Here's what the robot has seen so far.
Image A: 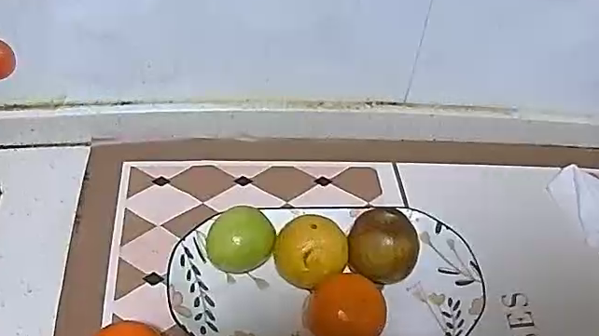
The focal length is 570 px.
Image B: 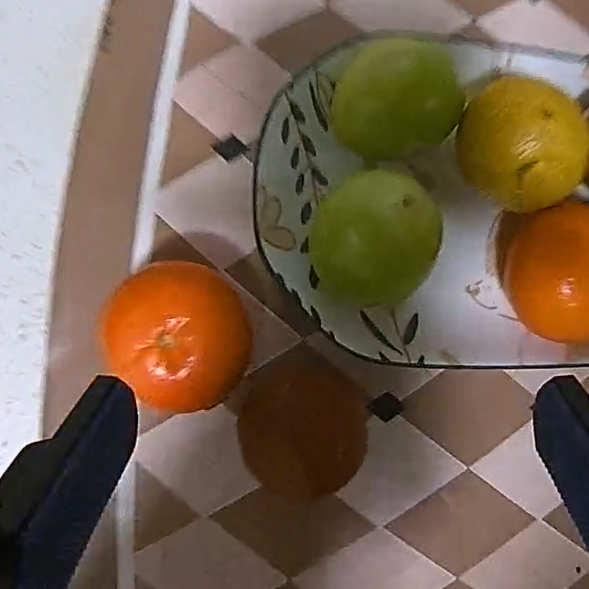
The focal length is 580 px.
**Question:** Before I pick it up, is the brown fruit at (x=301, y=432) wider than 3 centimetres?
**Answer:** yes

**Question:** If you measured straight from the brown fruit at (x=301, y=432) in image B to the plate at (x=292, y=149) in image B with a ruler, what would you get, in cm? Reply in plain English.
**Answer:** Straight-line distance, the brown fruit at (x=301, y=432) in image B to the plate at (x=292, y=149) in image B: 12.5 centimetres.

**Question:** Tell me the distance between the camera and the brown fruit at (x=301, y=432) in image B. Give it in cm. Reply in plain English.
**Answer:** By my estimate, the brown fruit at (x=301, y=432) in image B is 20.5 centimetres from the camera.

